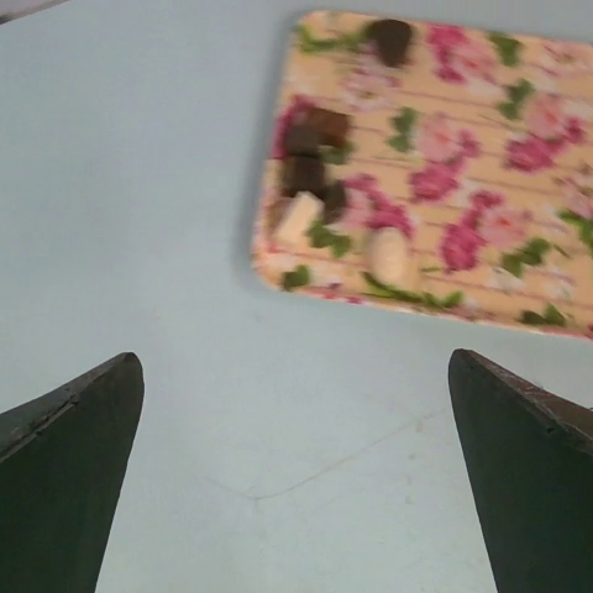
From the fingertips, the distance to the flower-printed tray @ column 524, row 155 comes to 303 mm.
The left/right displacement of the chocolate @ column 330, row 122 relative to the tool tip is 25 mm to the right.
